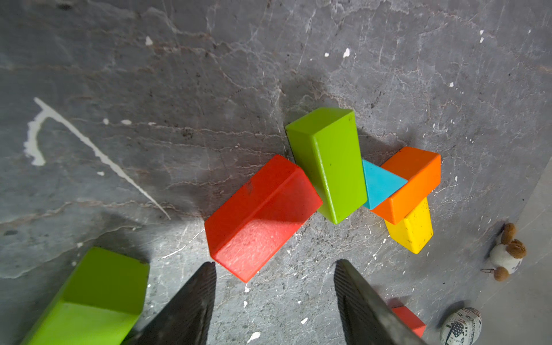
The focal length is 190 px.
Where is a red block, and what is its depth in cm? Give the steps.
Location: (251, 225)
Edges: (216, 261), (303, 172)
Apparent size = √((303 - 216)² + (261 - 172)²) = 124 px
True size ≈ 5.8 cm
Depth = focal length · true size / apparent size = 190 · 5.8 / 124 = 8.9 cm
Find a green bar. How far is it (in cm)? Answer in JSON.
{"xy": [93, 313], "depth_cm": 7.5}
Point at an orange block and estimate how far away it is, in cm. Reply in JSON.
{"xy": [415, 163], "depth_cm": 15.6}
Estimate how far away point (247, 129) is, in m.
0.111
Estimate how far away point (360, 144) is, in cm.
15.3
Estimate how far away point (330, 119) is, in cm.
10.3
